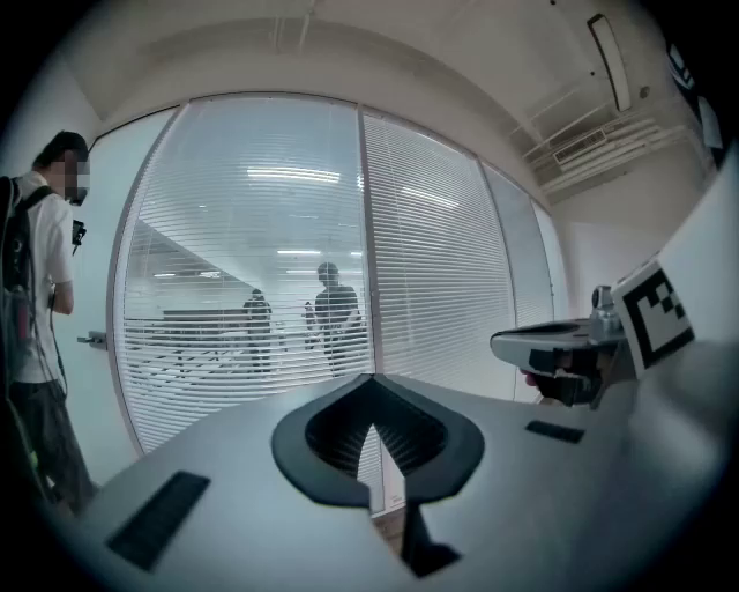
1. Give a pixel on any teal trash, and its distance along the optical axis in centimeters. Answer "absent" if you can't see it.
absent
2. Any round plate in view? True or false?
false
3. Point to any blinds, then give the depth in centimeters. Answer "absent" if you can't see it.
(243, 278), 48.6 cm
